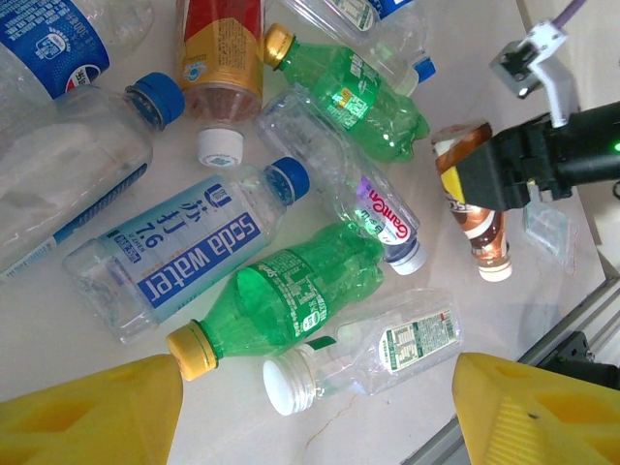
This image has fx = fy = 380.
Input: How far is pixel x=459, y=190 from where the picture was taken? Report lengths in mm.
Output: 332mm.
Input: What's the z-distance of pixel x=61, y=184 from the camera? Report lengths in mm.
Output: 187mm.
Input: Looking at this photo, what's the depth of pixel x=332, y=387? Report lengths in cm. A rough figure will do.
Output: 26cm.
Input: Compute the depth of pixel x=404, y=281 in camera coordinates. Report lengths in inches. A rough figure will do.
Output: 15in.
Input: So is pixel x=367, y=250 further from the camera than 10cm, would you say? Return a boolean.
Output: True
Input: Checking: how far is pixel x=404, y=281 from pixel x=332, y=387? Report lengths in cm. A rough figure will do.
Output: 15cm.
